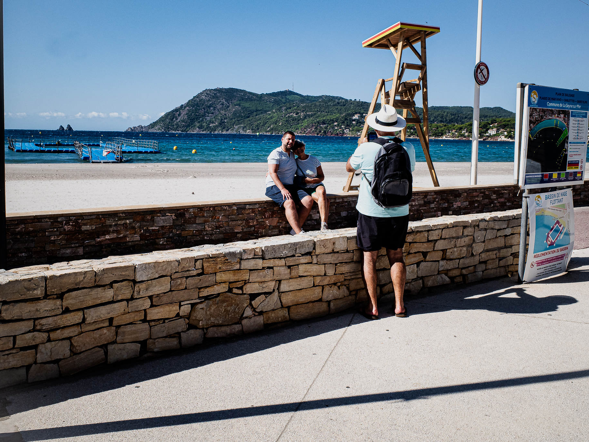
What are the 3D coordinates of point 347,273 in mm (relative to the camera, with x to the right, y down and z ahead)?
(510, 504, 4389)

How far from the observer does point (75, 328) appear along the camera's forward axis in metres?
3.10

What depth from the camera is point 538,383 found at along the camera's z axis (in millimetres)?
3044

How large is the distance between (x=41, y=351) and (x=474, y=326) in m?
3.43

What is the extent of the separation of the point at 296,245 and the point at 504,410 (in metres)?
2.01

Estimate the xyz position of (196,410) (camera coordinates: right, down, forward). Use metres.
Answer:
(-0.59, 1.15, 2.74)

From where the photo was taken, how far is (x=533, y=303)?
181 inches

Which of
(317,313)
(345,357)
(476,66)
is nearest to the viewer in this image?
(345,357)

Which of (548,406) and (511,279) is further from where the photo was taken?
(511,279)

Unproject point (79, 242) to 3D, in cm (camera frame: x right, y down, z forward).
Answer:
(-232, 23, 482)

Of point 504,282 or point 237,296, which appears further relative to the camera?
point 504,282

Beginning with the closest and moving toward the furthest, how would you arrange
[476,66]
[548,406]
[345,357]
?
[548,406] → [345,357] → [476,66]

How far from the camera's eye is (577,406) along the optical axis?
2778 mm

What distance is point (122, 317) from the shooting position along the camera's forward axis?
3298 mm

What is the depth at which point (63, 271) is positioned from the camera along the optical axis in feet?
10.0

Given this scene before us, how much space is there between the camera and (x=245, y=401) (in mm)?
2839

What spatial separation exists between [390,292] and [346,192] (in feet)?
8.03

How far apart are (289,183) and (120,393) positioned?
3.60 metres

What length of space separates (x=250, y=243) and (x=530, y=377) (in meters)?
2.37

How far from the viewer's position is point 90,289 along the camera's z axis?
3.12m

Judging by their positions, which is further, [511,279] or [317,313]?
[511,279]

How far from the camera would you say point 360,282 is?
4.52 meters

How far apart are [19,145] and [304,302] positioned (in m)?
53.2
